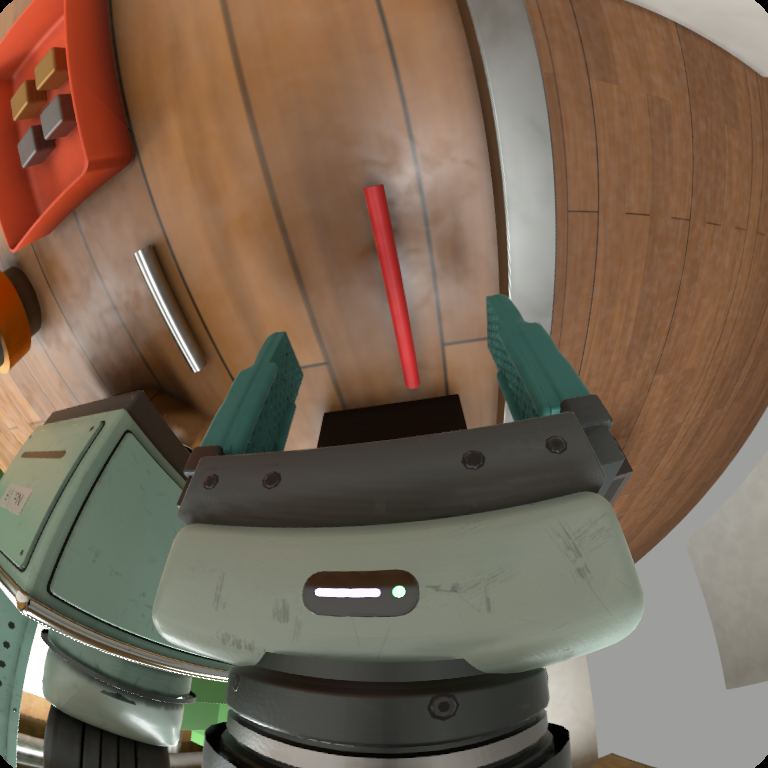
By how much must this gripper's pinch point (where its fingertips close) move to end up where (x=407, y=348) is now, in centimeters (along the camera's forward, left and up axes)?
(7.6, -1.5, 0.3)

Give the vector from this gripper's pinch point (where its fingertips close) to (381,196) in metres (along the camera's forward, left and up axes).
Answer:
(0.011, 0.003, 0.085)

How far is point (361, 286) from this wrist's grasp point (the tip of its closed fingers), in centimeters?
7.5

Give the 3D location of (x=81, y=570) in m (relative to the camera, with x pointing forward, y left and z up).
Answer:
(0.105, 0.177, -0.109)

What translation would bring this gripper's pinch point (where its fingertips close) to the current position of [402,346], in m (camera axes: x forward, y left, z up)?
(0.075, -0.011, 0.004)

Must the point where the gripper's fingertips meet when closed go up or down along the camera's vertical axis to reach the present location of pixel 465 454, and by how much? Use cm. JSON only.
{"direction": "down", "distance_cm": 3.6}

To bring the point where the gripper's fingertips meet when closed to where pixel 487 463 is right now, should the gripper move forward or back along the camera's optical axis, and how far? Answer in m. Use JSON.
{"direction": "back", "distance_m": 0.093}

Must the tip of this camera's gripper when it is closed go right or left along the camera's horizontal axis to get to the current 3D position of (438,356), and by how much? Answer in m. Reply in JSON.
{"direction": "right", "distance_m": 0.040}

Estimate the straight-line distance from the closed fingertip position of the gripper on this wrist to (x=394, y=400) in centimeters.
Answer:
12.8

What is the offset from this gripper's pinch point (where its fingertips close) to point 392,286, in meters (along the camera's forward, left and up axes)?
(0.046, -0.003, 0.040)

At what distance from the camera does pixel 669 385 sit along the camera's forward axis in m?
1.301

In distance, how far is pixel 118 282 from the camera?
19.7cm

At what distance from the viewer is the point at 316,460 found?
0.069 meters

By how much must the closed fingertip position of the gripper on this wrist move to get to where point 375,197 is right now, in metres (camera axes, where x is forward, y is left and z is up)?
(0.011, 0.007, 0.084)

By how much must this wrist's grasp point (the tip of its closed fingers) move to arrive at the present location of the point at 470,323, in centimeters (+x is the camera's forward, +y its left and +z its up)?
(7.5, -6.1, 2.2)

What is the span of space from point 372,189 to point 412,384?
144 mm

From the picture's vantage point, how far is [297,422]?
293 mm

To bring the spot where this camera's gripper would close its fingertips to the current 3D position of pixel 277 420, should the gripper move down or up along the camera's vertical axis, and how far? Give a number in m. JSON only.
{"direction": "down", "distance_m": 0.037}
